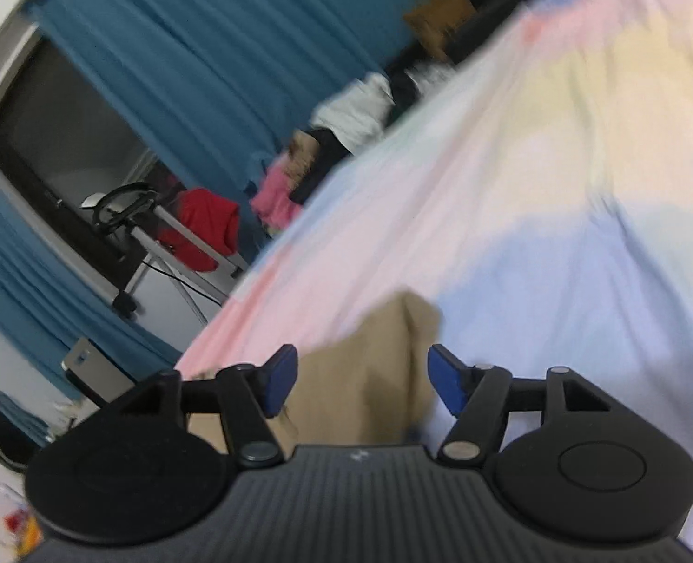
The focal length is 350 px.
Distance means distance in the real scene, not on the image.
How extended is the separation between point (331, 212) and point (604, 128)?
1.029 feet

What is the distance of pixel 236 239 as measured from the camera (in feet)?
3.856

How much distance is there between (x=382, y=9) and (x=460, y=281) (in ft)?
5.092

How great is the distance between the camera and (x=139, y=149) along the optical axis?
4.553 feet

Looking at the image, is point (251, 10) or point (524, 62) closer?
point (524, 62)

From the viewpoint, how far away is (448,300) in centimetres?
21.9

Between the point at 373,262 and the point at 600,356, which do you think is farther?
the point at 373,262

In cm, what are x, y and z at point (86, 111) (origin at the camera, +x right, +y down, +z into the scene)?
(-132.8, -84.0, 121.4)

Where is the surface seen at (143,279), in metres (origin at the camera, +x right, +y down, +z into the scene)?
(-0.991, -0.002, 1.479)

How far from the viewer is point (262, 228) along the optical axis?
1.300 m

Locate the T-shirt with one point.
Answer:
(383, 353)

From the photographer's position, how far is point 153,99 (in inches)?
44.56

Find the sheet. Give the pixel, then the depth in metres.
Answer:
(541,190), 0.210 metres

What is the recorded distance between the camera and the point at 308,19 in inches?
45.70

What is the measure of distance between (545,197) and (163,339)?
5.901 ft

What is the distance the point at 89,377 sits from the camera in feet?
3.464

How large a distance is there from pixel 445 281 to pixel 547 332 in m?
0.090

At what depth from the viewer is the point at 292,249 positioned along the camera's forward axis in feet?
1.366
